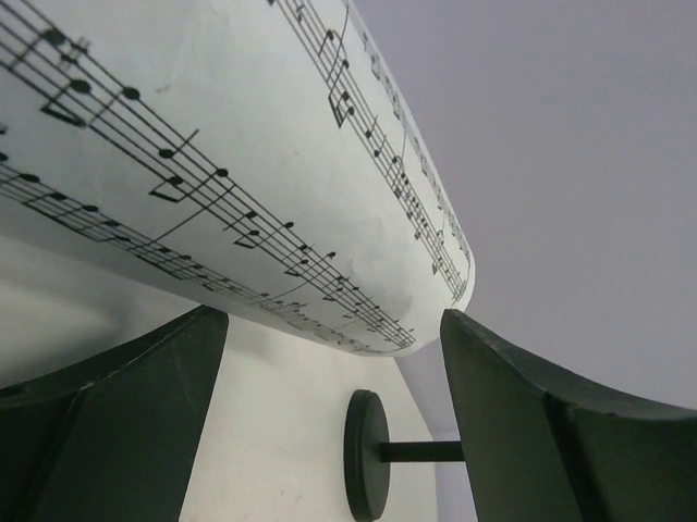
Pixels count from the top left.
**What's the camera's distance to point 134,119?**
around 69mm

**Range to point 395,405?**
around 574mm

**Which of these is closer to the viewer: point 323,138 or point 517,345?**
point 323,138

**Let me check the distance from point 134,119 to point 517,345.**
around 596mm

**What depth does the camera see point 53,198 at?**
around 78mm

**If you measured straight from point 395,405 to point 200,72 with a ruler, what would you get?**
around 557mm

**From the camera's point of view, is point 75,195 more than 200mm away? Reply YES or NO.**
NO

